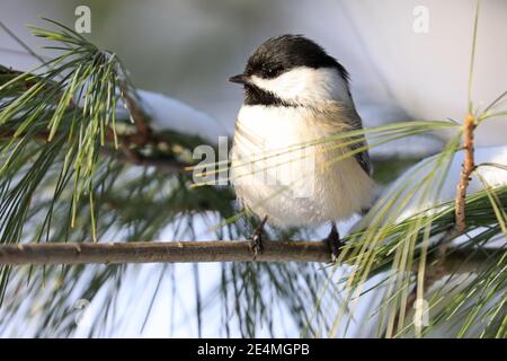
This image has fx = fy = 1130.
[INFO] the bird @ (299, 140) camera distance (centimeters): 37.1
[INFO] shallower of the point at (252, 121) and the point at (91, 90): point at (91, 90)
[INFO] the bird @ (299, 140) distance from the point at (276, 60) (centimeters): 4.0
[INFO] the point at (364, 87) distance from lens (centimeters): 46.1
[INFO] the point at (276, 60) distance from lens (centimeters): 39.7
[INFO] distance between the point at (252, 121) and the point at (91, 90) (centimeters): 9.3
